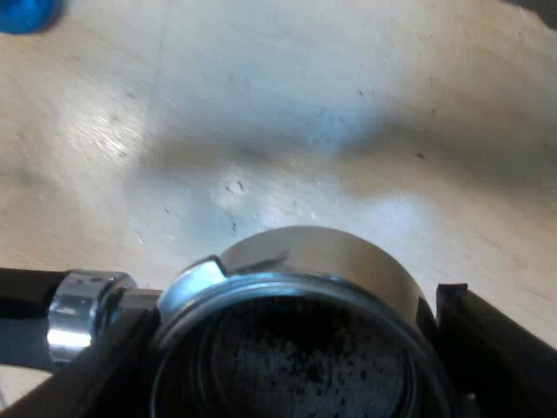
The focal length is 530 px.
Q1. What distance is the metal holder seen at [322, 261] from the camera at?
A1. 9.9 cm.

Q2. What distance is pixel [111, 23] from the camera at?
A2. 27.5 cm.

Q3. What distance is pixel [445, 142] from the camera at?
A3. 25.8 cm.

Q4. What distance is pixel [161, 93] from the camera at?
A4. 28.0 cm.

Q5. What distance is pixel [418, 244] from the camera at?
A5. 27.5 cm.

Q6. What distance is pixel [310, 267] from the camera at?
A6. 9.5 cm.

